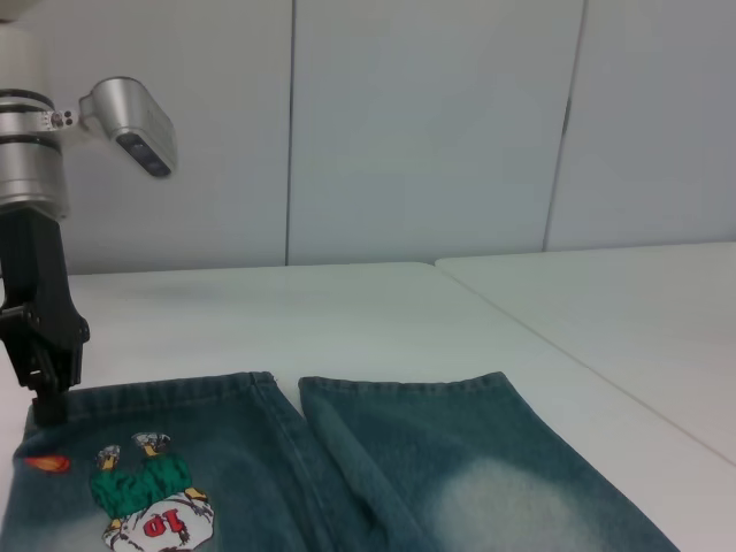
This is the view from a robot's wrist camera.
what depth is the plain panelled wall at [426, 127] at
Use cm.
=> The plain panelled wall at [426, 127] sits about 87.9 centimetres away.
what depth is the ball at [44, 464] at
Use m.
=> Close to 0.443 metres.
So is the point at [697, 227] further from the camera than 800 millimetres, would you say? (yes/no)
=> yes
